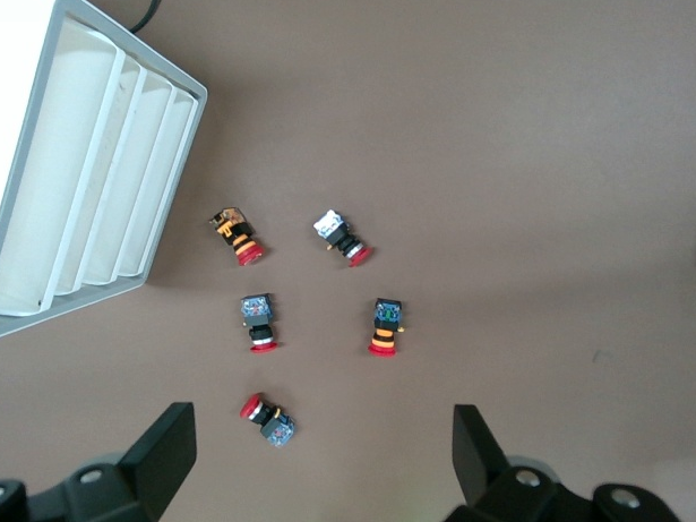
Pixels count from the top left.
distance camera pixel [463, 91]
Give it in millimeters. 576 mm
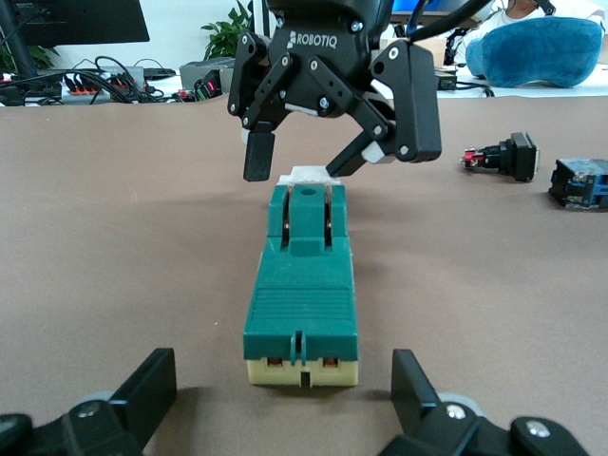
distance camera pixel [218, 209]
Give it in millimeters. 292 mm
